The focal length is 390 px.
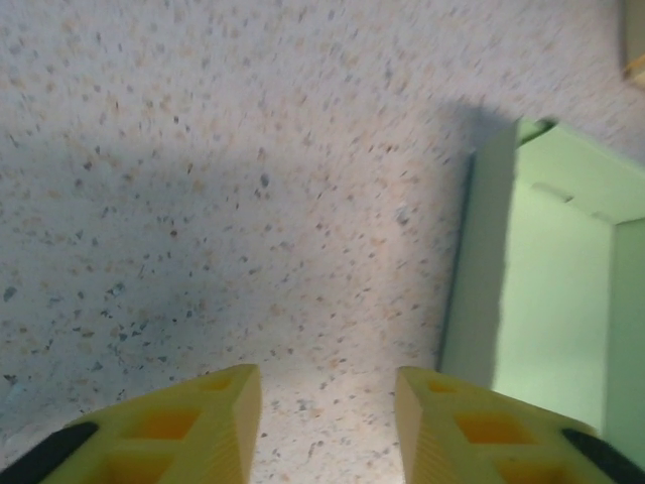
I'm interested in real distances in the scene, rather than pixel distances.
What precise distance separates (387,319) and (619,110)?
0.211 meters

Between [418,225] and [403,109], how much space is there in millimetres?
58

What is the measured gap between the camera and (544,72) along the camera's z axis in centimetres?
22.8

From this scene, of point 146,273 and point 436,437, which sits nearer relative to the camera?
point 436,437

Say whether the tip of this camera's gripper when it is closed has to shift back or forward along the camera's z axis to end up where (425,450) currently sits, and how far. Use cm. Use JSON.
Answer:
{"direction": "back", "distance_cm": 2.5}

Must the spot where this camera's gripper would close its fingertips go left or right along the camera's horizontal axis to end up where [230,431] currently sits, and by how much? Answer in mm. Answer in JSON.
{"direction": "left", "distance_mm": 18}

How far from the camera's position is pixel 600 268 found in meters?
0.214

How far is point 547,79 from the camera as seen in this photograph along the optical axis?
0.748 feet

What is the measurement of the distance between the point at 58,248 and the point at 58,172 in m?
0.027

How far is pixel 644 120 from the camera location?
0.250 m

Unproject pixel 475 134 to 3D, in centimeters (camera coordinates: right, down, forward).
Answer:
(7.9, -5.5, 20.2)

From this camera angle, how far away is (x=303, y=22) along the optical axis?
7.14 inches

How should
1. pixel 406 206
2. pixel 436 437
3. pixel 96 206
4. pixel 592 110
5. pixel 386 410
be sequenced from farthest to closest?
pixel 592 110 > pixel 406 206 > pixel 386 410 > pixel 96 206 > pixel 436 437

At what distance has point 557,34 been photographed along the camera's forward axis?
238mm

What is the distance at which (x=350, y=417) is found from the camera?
155 mm

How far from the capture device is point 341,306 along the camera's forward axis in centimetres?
16.2

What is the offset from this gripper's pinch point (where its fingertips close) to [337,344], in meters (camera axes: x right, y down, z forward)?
(0.005, 0.007, 0.065)

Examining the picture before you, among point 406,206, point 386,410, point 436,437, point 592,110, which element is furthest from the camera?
point 592,110

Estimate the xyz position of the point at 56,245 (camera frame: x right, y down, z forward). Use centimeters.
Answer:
(-9.1, 0.1, 13.3)

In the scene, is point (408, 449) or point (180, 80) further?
point (180, 80)

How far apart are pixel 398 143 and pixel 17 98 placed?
0.499 feet

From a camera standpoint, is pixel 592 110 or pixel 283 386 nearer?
pixel 283 386

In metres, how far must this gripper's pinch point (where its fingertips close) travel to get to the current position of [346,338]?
0.068

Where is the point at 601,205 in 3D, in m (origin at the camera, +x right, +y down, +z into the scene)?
(0.151, -0.020, 0.210)

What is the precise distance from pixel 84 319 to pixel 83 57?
0.321 ft

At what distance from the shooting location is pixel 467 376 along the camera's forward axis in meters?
0.152

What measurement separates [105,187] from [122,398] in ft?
0.244
